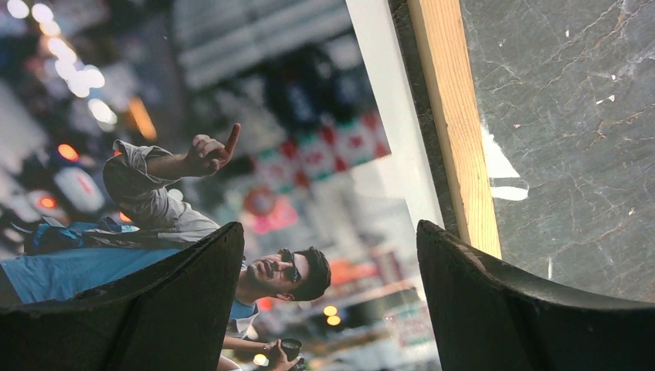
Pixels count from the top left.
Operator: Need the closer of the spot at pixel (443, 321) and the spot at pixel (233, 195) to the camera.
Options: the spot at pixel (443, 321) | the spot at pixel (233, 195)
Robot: the spot at pixel (443, 321)
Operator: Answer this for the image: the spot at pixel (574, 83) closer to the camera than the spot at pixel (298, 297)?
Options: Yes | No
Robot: Yes
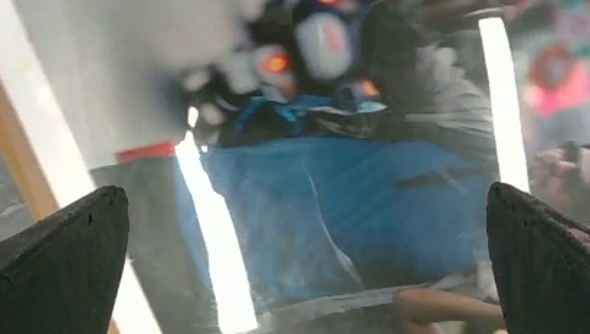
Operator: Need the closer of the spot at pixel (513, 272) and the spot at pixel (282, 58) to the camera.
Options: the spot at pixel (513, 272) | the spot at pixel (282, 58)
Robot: the spot at pixel (513, 272)
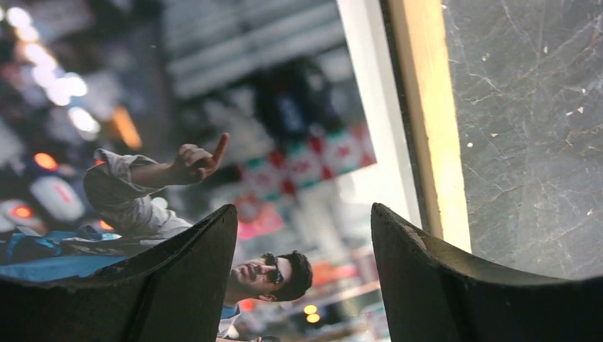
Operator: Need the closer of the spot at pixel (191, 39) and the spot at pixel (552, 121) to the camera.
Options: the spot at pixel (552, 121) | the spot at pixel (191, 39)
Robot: the spot at pixel (191, 39)
